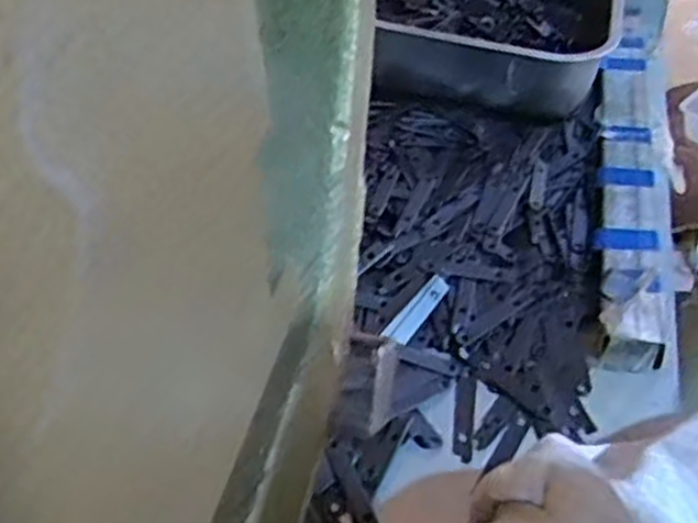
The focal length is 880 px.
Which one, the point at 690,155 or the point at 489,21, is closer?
the point at 489,21

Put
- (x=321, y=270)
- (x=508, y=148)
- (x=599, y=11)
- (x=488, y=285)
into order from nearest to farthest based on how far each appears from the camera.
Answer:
(x=321, y=270), (x=488, y=285), (x=508, y=148), (x=599, y=11)

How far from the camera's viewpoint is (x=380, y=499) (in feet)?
1.282

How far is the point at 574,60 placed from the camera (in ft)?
1.722

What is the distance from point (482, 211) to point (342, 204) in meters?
0.339

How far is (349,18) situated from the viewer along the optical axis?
0.546ft

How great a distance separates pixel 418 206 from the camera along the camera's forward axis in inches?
20.04

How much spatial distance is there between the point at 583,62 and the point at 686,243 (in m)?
0.586

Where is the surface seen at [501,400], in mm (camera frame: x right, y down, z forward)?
(73, 66, 425)

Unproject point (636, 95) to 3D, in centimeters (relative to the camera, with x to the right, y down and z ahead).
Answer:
(19.3, -11.2, 58.9)

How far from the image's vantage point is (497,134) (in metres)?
0.557

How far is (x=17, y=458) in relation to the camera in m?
0.075

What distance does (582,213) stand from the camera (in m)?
0.515

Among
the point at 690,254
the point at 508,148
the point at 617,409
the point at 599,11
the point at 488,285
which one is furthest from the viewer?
the point at 690,254

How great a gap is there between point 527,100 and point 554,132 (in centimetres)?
3.0

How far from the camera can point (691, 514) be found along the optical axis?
0.971 ft

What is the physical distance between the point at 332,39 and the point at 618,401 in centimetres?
31.0

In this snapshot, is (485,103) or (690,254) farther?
(690,254)

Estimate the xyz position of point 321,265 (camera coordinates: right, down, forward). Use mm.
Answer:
(-5, 1, 173)

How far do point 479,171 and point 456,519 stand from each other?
0.716 ft

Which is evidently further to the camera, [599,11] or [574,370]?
[599,11]

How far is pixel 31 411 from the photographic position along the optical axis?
77mm

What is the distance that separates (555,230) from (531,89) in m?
0.100
